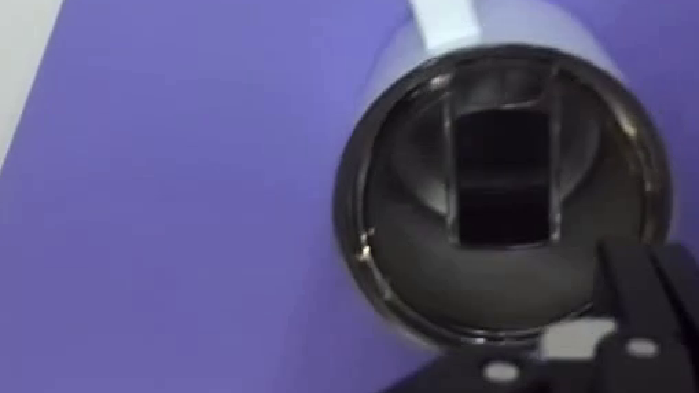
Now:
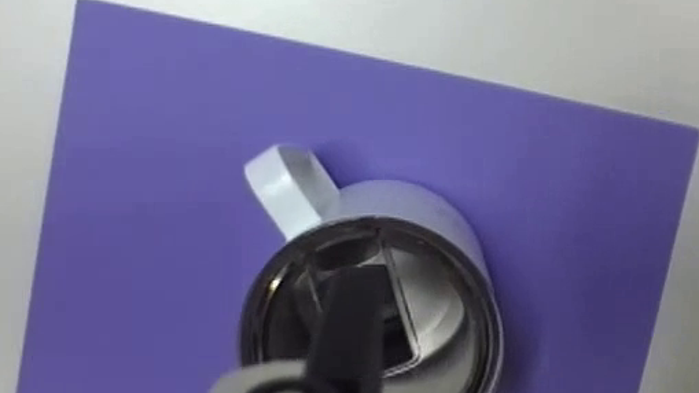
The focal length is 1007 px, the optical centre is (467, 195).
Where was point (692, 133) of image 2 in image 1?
out of view
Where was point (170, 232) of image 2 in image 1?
out of view
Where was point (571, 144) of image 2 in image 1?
out of view
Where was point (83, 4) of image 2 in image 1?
out of view
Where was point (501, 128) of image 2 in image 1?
out of view
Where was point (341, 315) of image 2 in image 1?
on the gripper
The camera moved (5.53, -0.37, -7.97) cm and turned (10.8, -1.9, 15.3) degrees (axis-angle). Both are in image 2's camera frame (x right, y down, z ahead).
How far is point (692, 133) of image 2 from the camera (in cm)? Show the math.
Same point in image 1: out of view, so can't triangulate
Estimated depth ≈ 42.2 cm
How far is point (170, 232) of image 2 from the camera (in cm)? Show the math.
Same point in image 1: out of view, so can't triangulate
Estimated depth ≈ 42.3 cm
